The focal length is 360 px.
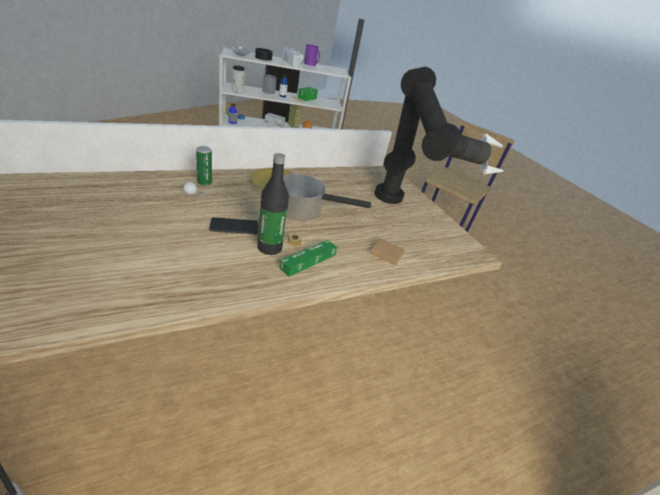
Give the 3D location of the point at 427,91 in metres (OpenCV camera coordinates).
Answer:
(0.316, -0.503, 1.179)

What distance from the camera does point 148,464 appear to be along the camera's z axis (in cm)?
138.3

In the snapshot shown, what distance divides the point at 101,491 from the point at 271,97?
2207mm

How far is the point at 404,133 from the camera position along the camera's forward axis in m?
1.331

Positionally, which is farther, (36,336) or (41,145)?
(41,145)

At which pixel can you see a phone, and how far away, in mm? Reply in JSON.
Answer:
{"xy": [233, 225], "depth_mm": 1156}

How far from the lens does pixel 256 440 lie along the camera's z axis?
152.4 centimetres

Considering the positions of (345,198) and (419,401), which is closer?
(345,198)

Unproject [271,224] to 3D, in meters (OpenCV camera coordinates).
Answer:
(-0.163, -0.063, 1.020)

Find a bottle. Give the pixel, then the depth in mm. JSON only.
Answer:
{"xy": [273, 209], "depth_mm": 991}

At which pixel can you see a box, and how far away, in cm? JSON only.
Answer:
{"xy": [387, 252], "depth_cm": 117.3}

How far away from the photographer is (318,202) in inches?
49.04

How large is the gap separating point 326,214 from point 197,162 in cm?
48.5

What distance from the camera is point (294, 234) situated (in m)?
1.156

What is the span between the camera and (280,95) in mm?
2454

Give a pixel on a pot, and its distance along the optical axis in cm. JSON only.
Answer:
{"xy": [311, 205], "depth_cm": 122.8}

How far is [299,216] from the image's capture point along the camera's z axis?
124.6 cm

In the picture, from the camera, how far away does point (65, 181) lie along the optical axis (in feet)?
3.908

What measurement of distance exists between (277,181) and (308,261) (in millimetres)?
245

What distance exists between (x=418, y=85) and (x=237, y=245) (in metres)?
0.788
